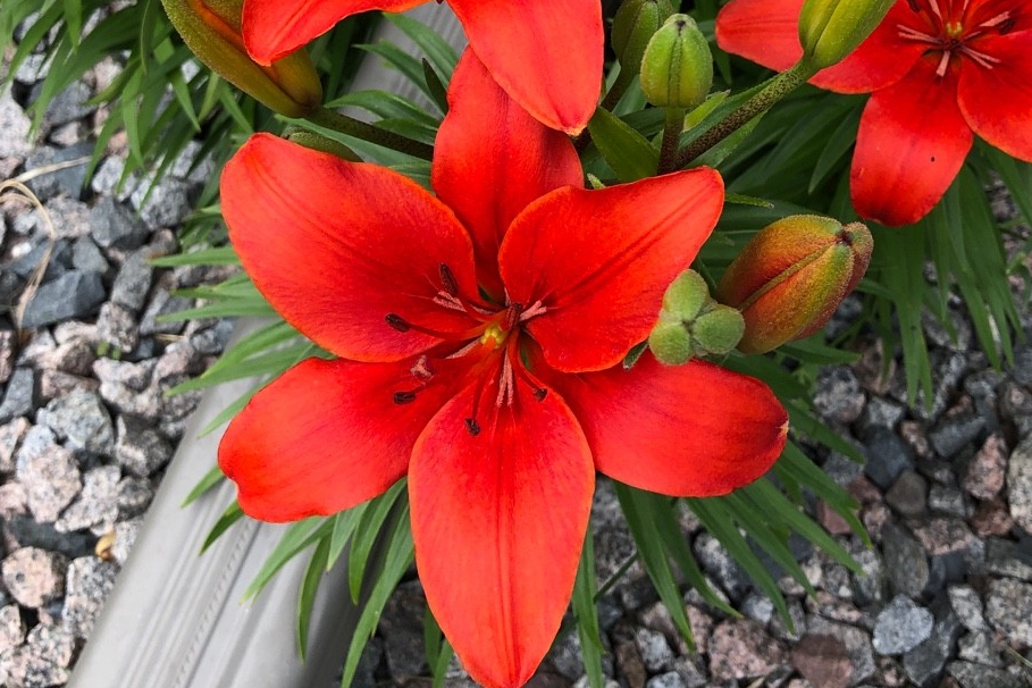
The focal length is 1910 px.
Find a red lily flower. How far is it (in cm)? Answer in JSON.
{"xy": [480, 358], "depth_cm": 49.8}
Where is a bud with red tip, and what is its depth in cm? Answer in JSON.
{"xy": [225, 40], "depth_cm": 49.1}
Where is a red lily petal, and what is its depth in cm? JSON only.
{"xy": [500, 528], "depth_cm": 46.2}
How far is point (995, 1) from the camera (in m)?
0.565
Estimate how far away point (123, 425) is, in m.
0.854
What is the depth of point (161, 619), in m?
0.736
